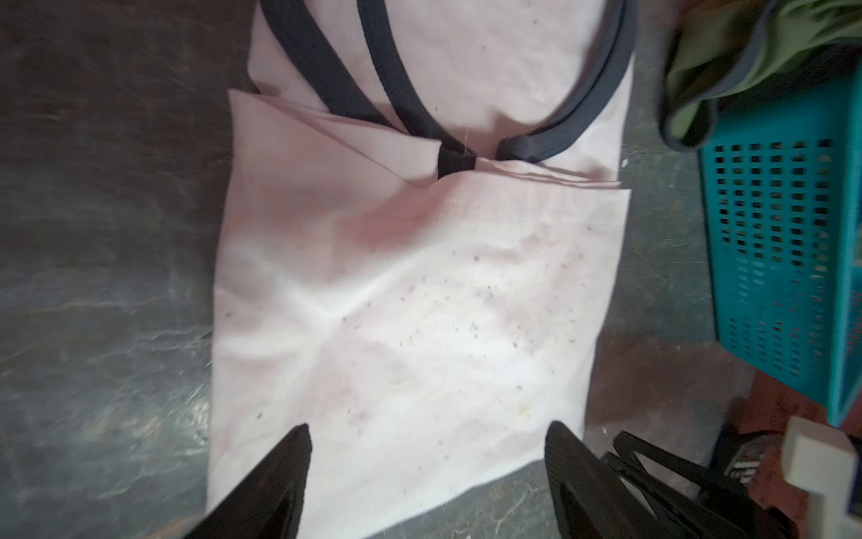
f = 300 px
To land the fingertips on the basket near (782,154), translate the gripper thirty centimetres right, five centimetres up and twenty centimetres forward.
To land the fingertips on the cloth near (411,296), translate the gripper one centimetre left, one centimetre up and seven centimetres forward.
